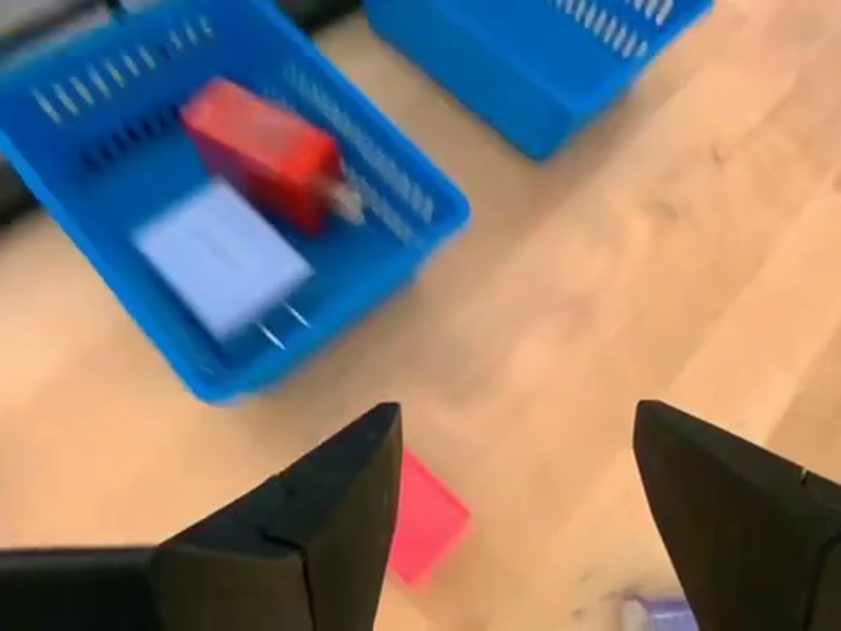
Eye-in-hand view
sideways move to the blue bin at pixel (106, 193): Left by 0.166 m.
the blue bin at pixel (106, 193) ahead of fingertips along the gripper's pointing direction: 0.151 m.
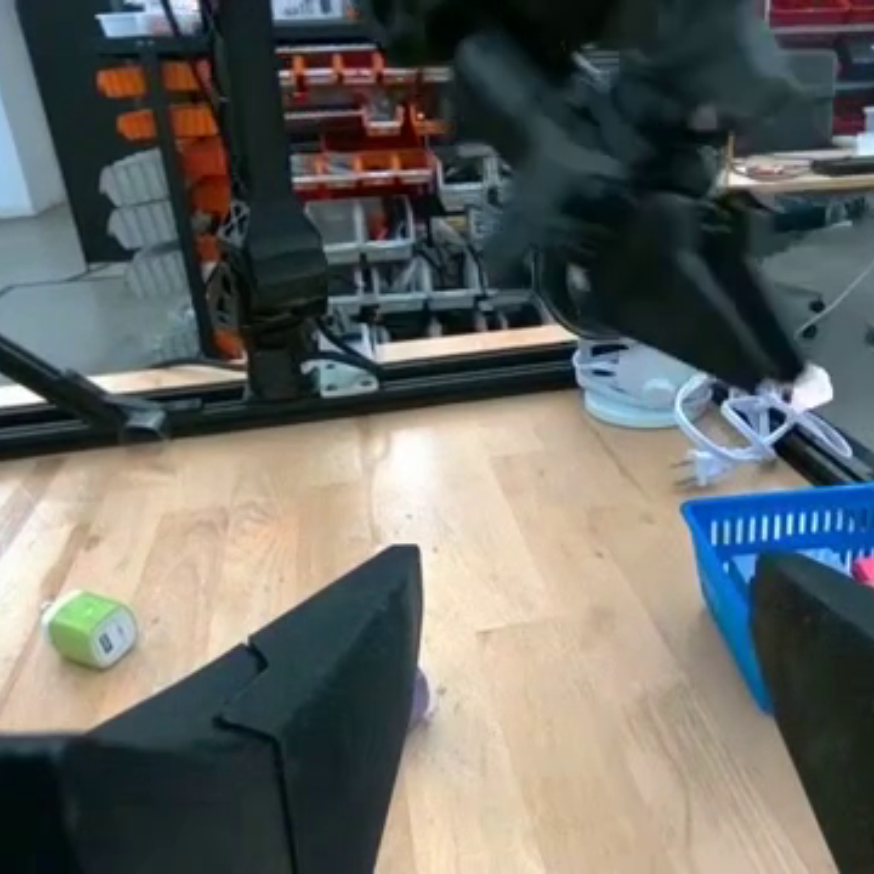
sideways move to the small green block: Left by 0.220 m.
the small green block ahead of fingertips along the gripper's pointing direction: 0.237 m.
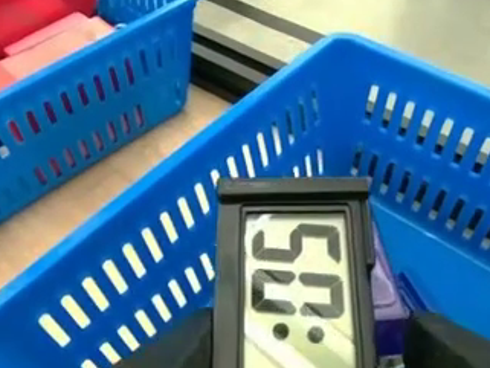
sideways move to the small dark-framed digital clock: Left by 0.002 m.
